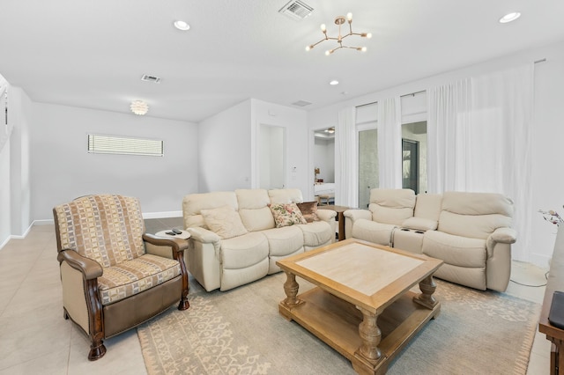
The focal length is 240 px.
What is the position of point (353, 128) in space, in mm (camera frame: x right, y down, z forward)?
(1543, -1259, 5262)

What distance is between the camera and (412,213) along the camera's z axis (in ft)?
12.0

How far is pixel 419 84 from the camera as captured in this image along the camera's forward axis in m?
4.30

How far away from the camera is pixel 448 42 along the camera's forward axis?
3068 mm

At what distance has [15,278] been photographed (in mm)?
2834

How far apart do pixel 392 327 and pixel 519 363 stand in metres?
0.75

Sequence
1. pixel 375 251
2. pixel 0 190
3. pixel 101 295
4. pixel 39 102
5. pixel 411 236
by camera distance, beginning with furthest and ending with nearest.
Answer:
pixel 39 102, pixel 0 190, pixel 411 236, pixel 375 251, pixel 101 295

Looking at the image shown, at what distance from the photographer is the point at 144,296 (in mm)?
1842

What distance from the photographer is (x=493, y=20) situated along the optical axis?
263cm

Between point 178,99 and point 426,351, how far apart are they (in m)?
5.67

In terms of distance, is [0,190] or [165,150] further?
[165,150]

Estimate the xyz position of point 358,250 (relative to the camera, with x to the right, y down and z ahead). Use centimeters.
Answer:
(77, 63, 246)

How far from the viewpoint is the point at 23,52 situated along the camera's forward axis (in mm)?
3188

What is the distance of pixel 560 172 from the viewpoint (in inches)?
122

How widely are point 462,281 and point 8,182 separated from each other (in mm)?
7092

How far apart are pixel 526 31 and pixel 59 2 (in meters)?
4.93

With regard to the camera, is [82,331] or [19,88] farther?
[19,88]

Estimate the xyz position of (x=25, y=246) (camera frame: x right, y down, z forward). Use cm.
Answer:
(-421, 97, 401)

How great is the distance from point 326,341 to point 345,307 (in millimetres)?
422

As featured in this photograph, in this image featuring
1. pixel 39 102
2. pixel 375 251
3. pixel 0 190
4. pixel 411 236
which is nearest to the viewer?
pixel 375 251

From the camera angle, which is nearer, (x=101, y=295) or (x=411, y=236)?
(x=101, y=295)

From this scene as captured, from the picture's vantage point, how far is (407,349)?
5.55ft

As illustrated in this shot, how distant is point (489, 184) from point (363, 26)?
9.46ft
